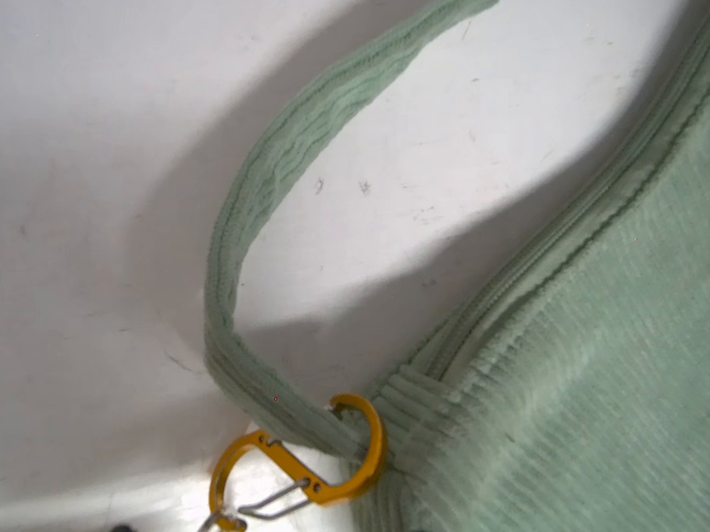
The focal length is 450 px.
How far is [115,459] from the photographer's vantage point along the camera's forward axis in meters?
0.11

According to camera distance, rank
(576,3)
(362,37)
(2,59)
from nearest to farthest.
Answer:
(2,59)
(362,37)
(576,3)

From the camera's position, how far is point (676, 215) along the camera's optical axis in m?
0.16

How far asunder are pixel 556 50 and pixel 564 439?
0.353ft

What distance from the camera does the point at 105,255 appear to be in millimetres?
109

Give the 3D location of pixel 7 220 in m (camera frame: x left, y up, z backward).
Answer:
(0.087, 0.011, -0.100)

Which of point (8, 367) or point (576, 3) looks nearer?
point (8, 367)

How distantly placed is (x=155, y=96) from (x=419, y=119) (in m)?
0.07

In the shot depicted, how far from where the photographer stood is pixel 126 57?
109mm

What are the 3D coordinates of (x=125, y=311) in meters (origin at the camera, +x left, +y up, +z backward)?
(0.062, -0.011, -0.112)

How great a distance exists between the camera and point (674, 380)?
0.16m

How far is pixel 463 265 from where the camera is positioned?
0.474ft

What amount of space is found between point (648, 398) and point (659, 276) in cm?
3.5

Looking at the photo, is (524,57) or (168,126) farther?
(524,57)

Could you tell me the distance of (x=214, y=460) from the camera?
0.12 meters

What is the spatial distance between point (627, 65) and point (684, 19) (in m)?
0.03

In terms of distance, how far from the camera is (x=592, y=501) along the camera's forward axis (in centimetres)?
14.3
